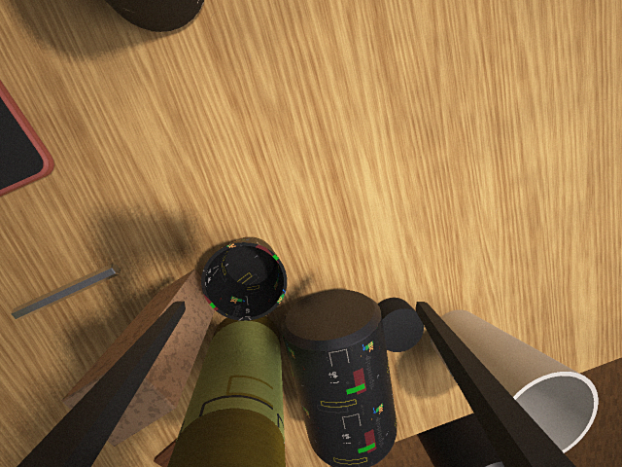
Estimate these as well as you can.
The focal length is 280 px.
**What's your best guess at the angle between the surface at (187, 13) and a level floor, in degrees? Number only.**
90

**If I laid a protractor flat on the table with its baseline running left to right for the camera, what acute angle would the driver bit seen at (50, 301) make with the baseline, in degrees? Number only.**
24

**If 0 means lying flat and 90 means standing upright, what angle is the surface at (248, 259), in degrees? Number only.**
0

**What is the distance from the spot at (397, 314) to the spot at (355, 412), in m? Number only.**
0.08

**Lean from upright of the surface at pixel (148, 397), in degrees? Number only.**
90

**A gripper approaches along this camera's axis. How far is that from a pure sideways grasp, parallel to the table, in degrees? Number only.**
74

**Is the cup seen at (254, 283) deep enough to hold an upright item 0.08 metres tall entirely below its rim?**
nope

